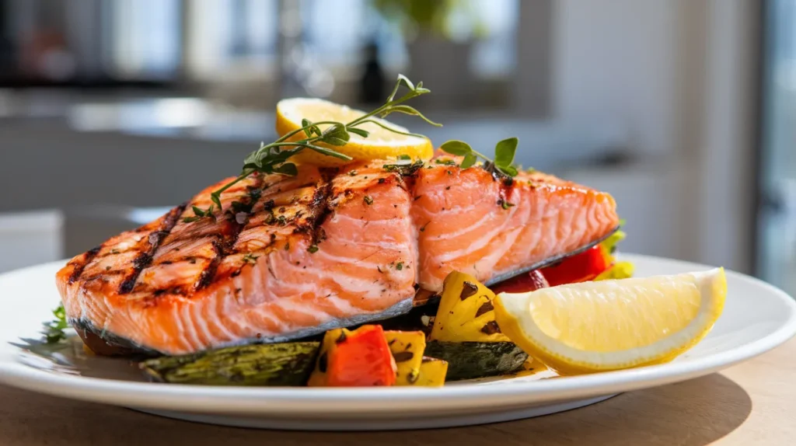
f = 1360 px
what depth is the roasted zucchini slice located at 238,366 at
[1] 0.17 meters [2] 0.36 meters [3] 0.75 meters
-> 2
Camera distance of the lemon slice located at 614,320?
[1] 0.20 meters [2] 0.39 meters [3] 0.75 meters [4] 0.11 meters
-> 2
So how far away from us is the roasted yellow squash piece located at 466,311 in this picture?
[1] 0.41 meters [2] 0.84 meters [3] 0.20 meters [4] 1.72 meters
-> 1
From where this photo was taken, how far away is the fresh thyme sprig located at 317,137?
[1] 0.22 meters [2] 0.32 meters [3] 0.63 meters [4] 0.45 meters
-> 4
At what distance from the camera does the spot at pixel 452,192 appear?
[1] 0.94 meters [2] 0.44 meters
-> 2
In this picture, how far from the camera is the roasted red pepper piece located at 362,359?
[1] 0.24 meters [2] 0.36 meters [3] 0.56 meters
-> 2
